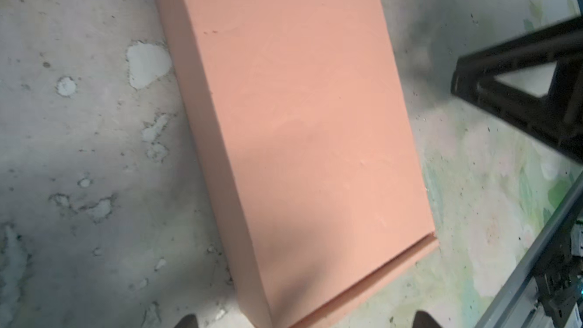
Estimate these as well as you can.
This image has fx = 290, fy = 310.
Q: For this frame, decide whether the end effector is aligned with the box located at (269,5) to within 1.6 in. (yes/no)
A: No
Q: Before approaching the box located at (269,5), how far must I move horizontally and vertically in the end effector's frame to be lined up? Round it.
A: Left by 1 cm, up by 9 cm
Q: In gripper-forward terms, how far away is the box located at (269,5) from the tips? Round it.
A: ~8 cm
